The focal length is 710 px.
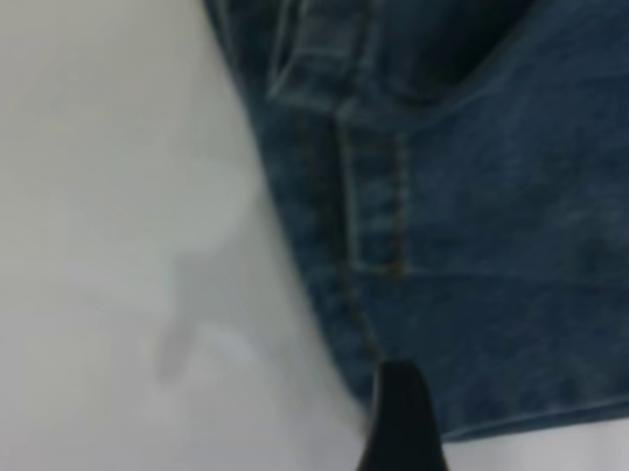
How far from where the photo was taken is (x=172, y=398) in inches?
8.23

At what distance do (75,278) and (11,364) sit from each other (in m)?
0.032

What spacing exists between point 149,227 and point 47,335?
0.045 meters

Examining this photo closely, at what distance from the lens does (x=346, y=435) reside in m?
0.208

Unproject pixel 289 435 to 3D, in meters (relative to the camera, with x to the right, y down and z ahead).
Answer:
(-0.007, 0.058, 0.207)

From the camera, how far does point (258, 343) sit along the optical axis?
209mm

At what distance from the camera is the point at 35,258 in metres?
0.214

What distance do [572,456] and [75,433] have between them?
0.471 feet

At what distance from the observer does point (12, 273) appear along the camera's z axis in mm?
214

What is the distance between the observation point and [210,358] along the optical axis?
0.208 m

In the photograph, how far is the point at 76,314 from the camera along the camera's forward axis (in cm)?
21.3

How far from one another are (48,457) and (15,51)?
120 millimetres

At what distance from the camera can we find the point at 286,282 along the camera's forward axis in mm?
208

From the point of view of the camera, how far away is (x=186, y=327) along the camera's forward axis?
21.0cm

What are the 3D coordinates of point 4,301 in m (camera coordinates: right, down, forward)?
(-0.093, 0.020, 0.214)

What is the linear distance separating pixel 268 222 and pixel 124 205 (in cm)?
4.3

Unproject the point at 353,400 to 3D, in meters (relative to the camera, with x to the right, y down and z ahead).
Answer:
(0.011, 0.048, 0.208)

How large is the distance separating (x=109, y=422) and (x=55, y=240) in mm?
57
